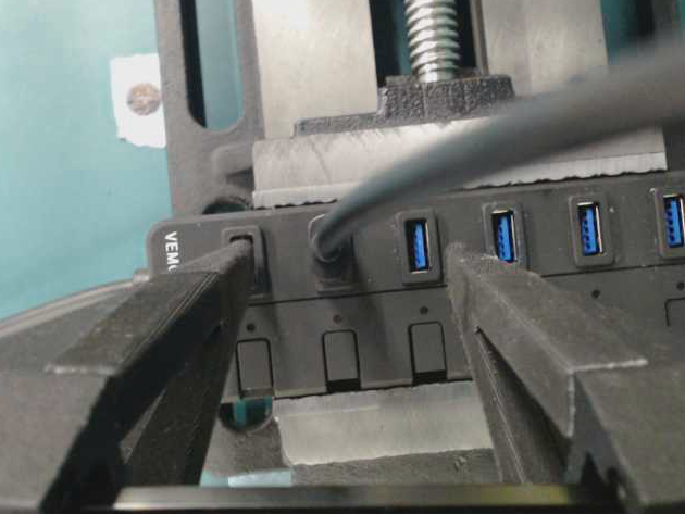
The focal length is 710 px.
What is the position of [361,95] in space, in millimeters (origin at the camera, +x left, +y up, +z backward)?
(-5, 45, -197)

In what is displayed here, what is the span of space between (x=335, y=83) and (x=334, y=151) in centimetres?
3.4

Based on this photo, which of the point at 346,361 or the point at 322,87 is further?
the point at 322,87

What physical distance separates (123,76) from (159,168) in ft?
0.11

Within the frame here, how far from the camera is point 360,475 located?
0.572 ft

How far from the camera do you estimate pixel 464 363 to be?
168 mm

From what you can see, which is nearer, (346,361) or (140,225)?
(346,361)

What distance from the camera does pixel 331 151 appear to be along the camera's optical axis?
0.17 meters

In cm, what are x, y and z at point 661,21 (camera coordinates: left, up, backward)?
(-9.8, 7.3, -21.9)

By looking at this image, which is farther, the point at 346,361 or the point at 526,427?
the point at 346,361

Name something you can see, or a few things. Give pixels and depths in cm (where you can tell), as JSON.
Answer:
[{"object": "fixed hub", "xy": [428, 312], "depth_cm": 16.8}, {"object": "USB", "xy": [332, 247]}]

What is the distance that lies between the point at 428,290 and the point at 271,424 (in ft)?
0.24

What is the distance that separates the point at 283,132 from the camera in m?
0.20

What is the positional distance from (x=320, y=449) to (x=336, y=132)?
7.6cm

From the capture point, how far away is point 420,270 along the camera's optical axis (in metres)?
0.17

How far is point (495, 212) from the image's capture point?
0.17 meters

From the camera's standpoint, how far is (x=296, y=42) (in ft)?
0.65

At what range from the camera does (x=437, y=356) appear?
6.61 inches
